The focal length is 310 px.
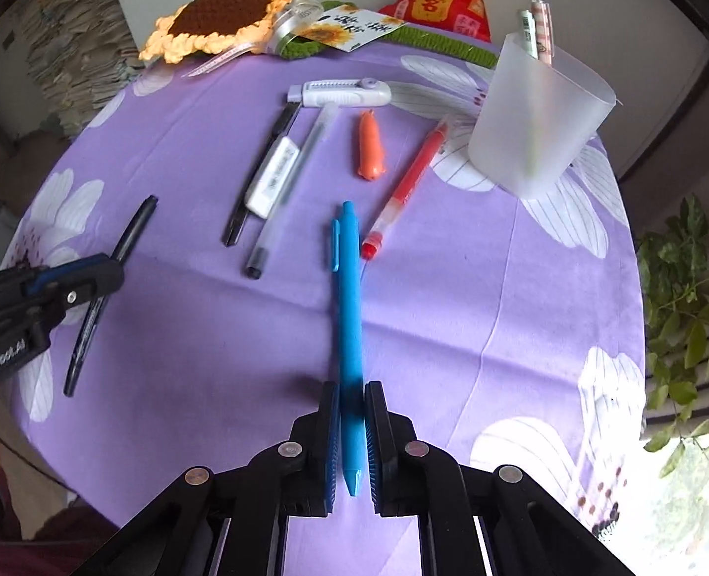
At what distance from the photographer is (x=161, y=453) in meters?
0.115

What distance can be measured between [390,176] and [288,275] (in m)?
0.089

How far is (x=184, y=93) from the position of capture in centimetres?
22.9

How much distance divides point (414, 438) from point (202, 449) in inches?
4.01

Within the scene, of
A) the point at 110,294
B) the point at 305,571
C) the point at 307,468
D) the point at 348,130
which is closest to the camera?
the point at 307,468

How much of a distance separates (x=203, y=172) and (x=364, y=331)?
0.502 ft

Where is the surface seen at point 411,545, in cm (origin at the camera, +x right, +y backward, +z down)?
(2.7, -10.3, 11.9)

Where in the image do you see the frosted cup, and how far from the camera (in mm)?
(537, 122), 128 mm

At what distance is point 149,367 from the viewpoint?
13.1 centimetres

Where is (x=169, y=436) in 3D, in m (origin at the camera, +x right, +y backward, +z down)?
(-0.093, -0.119, 0.072)

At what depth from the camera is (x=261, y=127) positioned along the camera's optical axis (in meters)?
0.199

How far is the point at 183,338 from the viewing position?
0.138 m

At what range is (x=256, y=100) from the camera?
214mm

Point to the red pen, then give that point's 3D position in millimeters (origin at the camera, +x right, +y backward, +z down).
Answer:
(404, 191), at (29, -171, -56)

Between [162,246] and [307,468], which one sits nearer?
[307,468]

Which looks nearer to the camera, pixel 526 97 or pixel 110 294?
pixel 526 97

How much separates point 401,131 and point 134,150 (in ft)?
0.734

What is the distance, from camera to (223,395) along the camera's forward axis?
128 millimetres

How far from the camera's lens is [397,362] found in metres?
0.137
